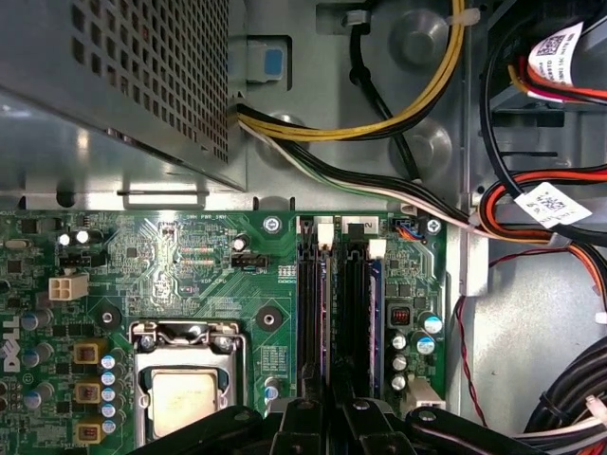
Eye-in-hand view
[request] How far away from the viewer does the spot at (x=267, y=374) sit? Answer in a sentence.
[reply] The camera sees the spot at (x=267, y=374) at a depth of 17.1 centimeters.
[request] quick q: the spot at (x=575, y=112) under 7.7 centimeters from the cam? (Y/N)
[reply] N
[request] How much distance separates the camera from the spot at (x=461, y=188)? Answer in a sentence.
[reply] Along the camera's viewing axis, the spot at (x=461, y=188) is 17.5 centimeters out.
